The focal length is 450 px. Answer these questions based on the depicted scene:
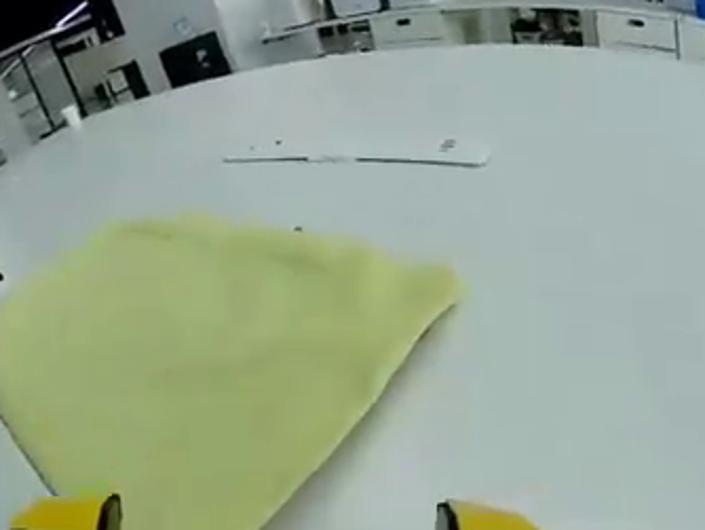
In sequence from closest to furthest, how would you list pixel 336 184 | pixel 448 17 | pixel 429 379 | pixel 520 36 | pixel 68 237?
pixel 429 379, pixel 336 184, pixel 68 237, pixel 448 17, pixel 520 36

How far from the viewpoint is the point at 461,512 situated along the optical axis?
3.69 inches

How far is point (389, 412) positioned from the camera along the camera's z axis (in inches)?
6.96

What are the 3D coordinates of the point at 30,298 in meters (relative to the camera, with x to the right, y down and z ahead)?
(-0.277, 0.027, 0.313)

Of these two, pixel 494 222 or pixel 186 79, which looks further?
pixel 186 79

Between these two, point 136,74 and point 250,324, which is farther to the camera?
point 136,74

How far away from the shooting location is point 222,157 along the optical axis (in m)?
0.51

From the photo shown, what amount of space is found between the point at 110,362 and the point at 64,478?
0.269ft

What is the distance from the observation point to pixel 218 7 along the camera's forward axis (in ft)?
7.53

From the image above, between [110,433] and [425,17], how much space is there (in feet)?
7.41

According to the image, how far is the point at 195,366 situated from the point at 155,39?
317.3cm

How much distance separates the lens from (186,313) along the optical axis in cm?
25.4

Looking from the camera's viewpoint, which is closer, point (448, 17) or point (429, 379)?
point (429, 379)

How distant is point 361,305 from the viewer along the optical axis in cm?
22.4

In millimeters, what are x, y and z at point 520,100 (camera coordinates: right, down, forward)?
(205, -194, 479)

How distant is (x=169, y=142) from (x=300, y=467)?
0.63 metres

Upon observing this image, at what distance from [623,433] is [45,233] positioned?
586mm

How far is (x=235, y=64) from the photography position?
2.49m

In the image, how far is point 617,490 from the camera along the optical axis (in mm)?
125

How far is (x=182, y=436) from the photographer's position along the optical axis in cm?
17.9

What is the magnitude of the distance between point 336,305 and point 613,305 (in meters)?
0.14

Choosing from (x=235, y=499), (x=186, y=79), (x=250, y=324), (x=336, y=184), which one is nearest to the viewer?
(x=235, y=499)

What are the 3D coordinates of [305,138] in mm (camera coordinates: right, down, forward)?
(-50, -144, 489)
